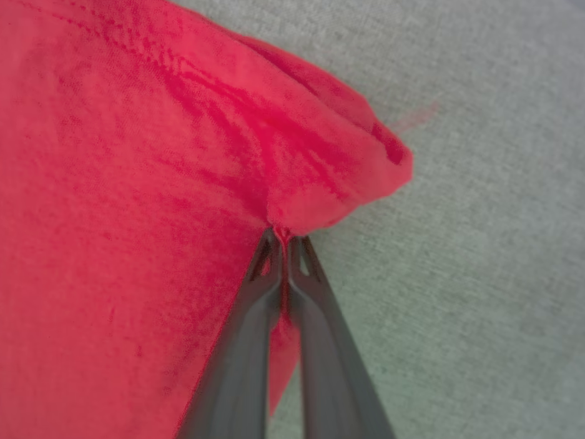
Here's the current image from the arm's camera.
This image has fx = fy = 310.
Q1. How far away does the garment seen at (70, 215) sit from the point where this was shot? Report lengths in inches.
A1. ~3.9 inches

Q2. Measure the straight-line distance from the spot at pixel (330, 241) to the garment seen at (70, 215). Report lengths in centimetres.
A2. ~8.8 centimetres

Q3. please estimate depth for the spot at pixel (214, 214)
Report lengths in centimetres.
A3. ~10.0 centimetres

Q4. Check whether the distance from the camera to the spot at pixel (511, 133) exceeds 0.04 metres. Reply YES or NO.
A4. YES

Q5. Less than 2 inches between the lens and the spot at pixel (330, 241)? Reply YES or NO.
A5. NO

